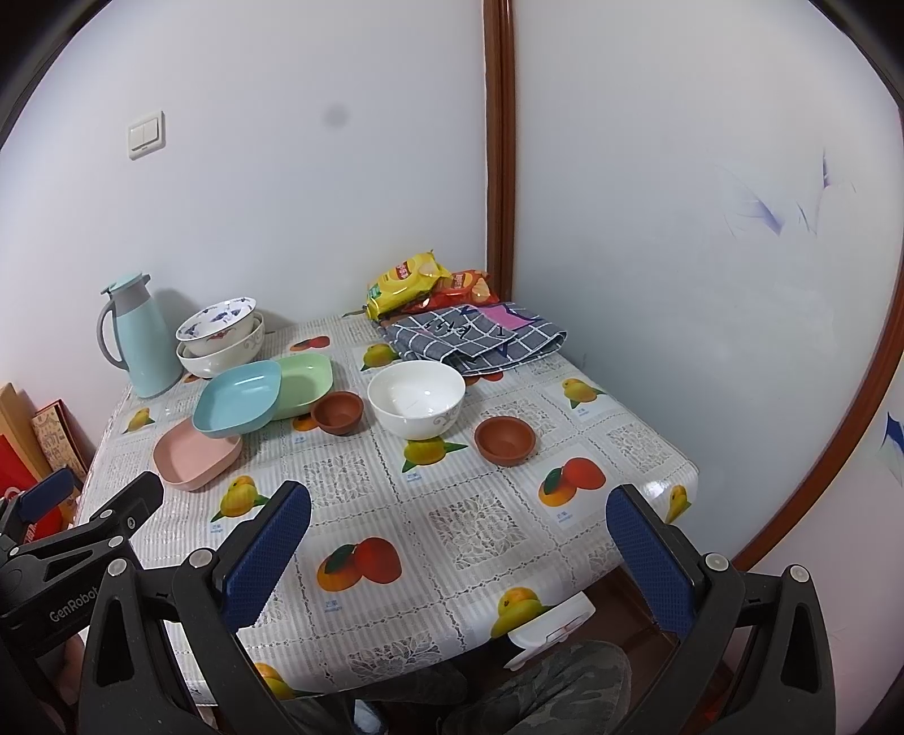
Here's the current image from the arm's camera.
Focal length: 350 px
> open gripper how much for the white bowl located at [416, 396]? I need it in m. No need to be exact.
0.12 metres
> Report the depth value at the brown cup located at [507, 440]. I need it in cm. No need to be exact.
42 centimetres
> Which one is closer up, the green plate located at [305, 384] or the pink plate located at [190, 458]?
The pink plate
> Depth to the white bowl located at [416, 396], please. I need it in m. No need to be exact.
0.47 metres
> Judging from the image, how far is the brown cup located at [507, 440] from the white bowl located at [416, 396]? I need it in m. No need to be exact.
0.14 metres
